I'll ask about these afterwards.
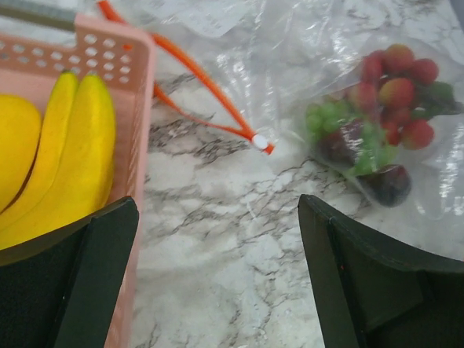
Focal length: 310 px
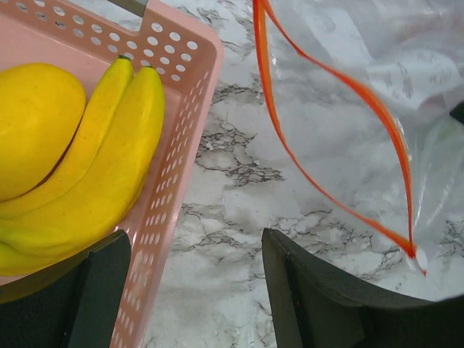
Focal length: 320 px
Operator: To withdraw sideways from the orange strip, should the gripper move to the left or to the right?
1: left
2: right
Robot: 1: left
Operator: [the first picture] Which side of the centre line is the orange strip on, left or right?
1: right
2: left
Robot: 2: left
